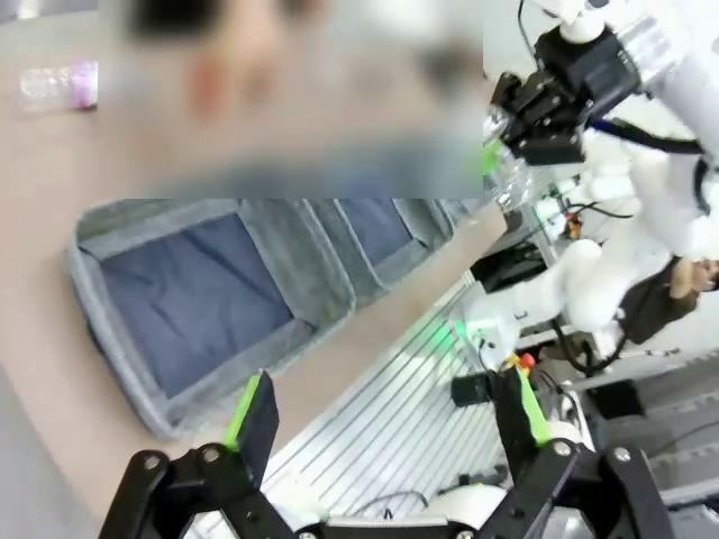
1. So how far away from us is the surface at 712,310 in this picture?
The depth is 2388 millimetres.
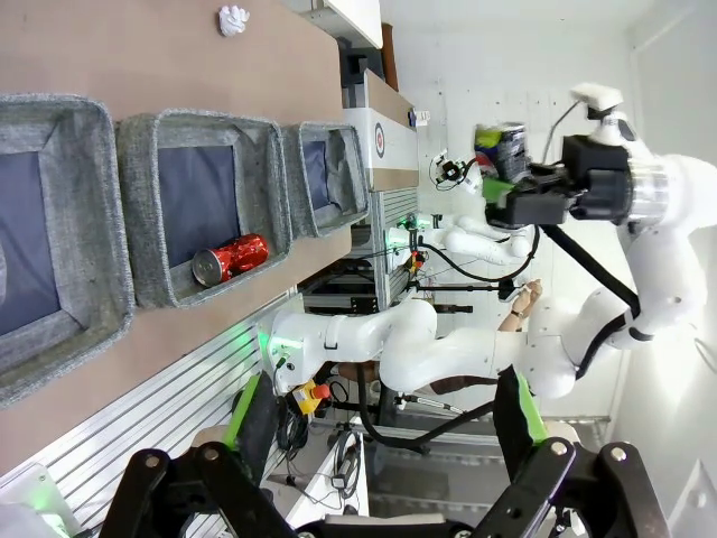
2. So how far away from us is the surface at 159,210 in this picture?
The depth is 373 millimetres.
